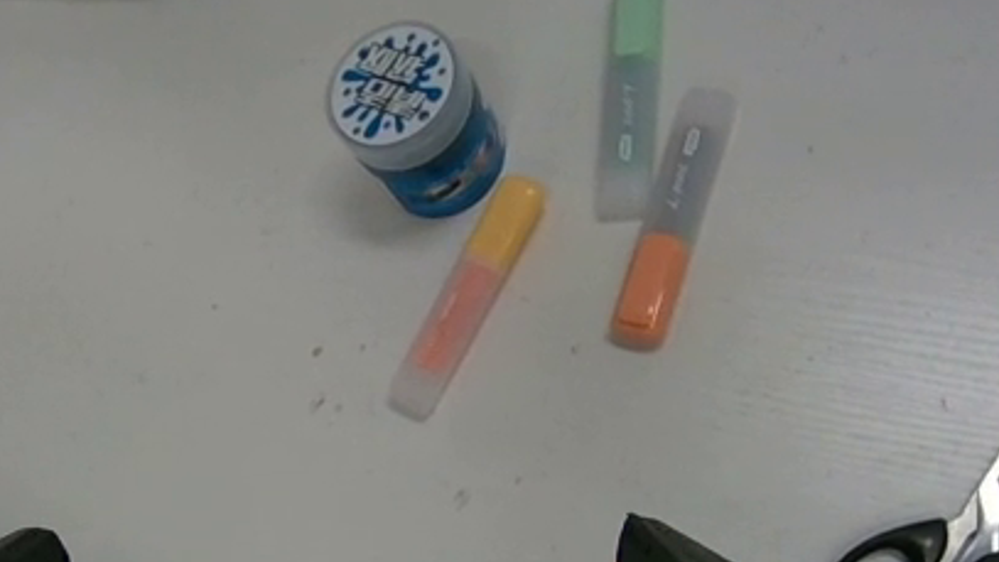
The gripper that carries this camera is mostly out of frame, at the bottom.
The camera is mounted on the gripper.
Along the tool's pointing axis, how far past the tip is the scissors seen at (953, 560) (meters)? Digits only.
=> 0.104
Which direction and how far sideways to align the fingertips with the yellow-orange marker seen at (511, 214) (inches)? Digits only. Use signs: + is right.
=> +2.8
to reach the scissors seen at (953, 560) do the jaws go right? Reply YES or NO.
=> YES
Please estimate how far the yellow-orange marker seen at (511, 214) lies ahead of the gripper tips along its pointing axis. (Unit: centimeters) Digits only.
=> 27.6
